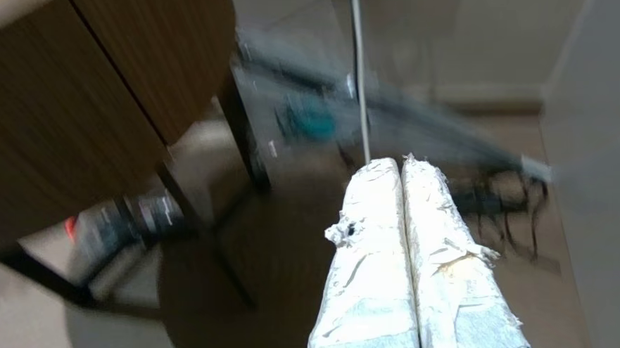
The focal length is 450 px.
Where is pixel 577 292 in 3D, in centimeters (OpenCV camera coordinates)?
(43.8, 19.4, 68.4)

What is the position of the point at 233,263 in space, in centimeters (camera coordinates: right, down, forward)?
(-13.1, 15.8, 80.1)

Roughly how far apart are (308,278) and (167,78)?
1.653ft

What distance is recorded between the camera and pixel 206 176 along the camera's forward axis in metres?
0.909

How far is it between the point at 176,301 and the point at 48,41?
0.604 meters

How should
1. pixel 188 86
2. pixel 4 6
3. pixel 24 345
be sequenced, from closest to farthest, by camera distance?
pixel 4 6 → pixel 188 86 → pixel 24 345

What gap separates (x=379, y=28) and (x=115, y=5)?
0.545 m

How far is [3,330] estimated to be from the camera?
0.796m

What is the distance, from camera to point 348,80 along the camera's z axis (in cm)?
79.4

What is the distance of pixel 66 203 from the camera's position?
0.341 metres

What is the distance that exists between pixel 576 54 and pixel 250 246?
0.638m

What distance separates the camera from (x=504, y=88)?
85.3 centimetres

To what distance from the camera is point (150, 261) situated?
0.826m

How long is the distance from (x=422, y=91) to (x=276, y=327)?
0.516 meters

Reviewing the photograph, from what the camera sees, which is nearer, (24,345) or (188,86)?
(188,86)

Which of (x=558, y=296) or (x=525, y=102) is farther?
(x=525, y=102)

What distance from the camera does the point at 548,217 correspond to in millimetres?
747

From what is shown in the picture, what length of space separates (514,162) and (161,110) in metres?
0.670

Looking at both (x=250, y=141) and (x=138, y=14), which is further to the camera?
(x=250, y=141)

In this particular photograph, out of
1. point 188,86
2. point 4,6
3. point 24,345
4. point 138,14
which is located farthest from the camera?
point 24,345

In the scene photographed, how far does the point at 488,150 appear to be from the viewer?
0.817 m

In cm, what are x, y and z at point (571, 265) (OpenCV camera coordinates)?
(43.8, 15.3, 70.6)

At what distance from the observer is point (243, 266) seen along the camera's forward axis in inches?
31.28
